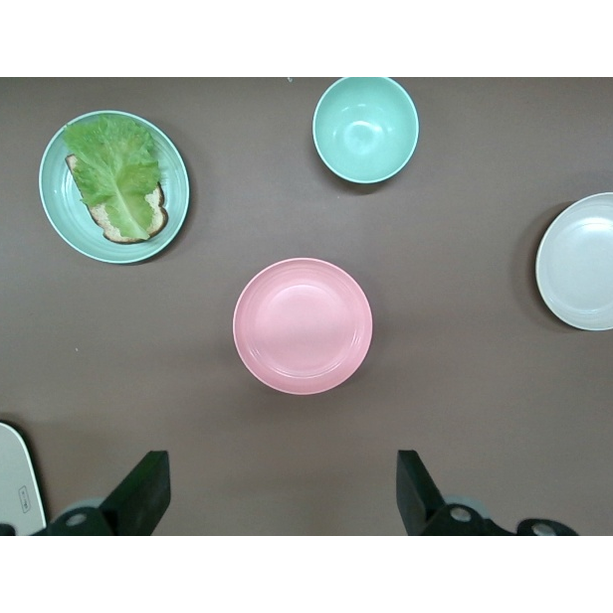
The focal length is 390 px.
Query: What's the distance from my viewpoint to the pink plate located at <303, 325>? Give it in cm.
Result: ~56.7 centimetres.
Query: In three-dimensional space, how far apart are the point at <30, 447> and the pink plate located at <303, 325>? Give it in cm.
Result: ~46.1 centimetres.
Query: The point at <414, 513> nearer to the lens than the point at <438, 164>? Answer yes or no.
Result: Yes.
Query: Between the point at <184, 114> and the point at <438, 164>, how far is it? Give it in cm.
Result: ~36.1 centimetres.
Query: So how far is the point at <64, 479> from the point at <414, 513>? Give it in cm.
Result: ~66.1 centimetres.
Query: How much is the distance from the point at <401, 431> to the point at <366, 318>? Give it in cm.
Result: ~19.2 centimetres.
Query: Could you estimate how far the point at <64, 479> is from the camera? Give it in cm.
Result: ~59.5 centimetres.
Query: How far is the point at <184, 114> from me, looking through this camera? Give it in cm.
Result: ~53.3 centimetres.
